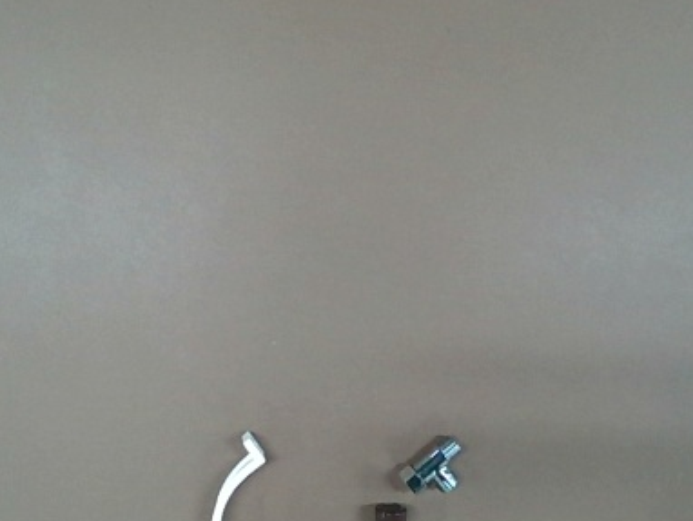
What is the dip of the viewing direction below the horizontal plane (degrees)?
85°
